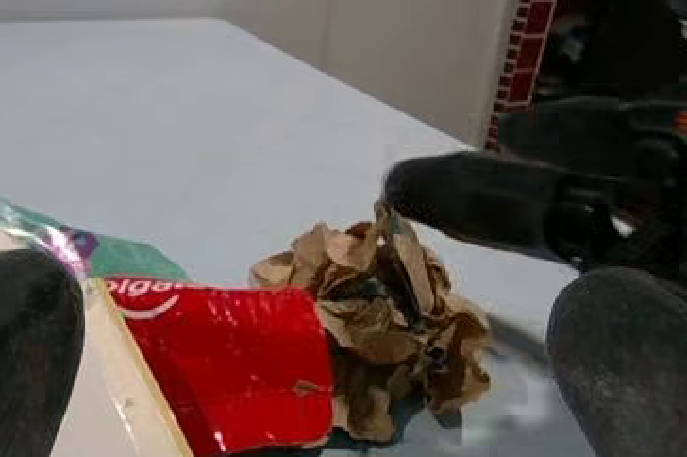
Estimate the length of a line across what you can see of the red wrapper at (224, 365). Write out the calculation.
True size ≈ 5.2 cm
Opposite edges: (214, 288), (237, 454)
Apparent size = √((237 − 214)² + (454 − 288)²) = 168 px
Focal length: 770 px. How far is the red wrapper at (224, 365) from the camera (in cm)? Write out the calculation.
Distance from the camera = focal length × true size ÷ apparent size = 770 × 5.2 ÷ 168 = 23.8 cm
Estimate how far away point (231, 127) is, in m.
0.525
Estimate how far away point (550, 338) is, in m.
0.106
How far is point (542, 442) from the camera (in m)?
0.247
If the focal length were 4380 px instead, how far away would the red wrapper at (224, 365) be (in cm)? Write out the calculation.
Distance from the camera = focal length × true size ÷ apparent size = 4380 × 5.2 ÷ 168 = 135.6 cm
